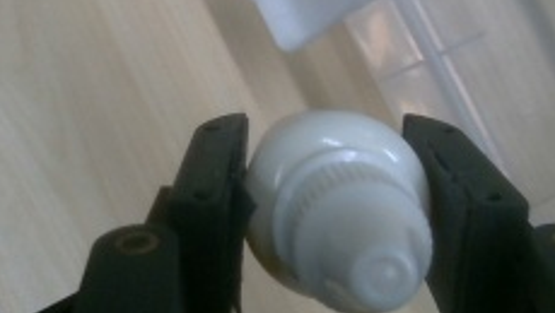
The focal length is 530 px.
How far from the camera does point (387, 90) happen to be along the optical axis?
257 millimetres

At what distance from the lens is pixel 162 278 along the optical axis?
6.4 cm

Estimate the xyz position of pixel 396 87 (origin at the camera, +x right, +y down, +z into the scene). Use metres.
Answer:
(0.059, -0.034, 0.258)

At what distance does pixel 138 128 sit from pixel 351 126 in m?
0.182

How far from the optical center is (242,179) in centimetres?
9.0

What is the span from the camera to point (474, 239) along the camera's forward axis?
0.248 feet

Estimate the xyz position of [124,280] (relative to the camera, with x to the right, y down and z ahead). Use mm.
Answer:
(-18, 15, 63)

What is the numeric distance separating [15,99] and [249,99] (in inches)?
4.38

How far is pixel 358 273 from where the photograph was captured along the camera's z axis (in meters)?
0.069

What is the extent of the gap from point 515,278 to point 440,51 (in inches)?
7.90

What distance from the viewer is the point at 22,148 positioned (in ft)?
0.814

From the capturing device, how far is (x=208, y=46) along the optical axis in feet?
0.824

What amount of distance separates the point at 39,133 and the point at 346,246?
8.56 inches

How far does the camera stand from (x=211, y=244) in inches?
2.96

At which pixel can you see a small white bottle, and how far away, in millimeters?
(341,205), 73 millimeters

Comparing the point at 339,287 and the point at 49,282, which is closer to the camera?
the point at 339,287

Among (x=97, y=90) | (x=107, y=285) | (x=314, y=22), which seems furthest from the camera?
(x=97, y=90)

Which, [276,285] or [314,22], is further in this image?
[276,285]
